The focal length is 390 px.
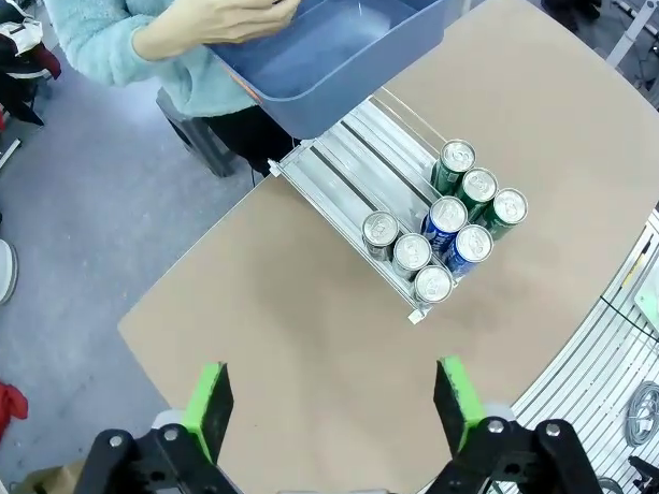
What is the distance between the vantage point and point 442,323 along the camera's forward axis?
0.615m

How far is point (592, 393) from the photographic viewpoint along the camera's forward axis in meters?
0.664

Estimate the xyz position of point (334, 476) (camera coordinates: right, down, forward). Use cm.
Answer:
(0.8, 39.2, 58.2)

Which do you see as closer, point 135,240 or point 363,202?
point 363,202

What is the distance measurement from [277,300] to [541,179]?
530mm

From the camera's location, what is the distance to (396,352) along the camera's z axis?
0.615 m

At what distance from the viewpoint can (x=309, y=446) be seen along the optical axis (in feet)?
1.964

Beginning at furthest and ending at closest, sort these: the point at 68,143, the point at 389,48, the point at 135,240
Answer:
the point at 68,143 > the point at 135,240 > the point at 389,48

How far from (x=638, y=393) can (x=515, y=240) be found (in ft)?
1.676

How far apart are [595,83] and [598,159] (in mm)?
203

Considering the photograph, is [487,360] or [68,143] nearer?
[487,360]

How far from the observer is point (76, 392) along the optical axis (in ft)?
5.177

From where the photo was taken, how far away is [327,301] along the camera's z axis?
647 millimetres

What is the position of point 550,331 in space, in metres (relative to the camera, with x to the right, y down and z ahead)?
(0.384, 0.147, 0.585)

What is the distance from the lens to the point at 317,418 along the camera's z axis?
608mm

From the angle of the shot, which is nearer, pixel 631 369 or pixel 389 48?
pixel 389 48

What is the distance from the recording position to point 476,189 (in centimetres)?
51.0

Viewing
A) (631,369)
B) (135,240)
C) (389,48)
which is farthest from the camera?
(135,240)

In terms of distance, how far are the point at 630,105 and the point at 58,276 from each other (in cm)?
245.1

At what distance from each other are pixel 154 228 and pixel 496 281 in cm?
156.9

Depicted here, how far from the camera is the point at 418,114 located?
696 mm

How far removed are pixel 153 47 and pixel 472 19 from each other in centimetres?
69.7

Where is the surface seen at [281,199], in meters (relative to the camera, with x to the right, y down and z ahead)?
(-0.088, -0.087, 0.695)
